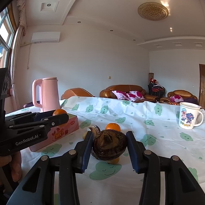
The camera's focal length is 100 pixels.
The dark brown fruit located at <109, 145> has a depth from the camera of 94 millimetres.
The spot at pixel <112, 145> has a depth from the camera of 94 millimetres.
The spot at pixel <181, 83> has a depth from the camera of 3048 millimetres.
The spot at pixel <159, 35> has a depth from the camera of 2538 millimetres.
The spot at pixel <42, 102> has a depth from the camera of 508 millimetres.
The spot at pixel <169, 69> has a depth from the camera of 3446 millimetres.
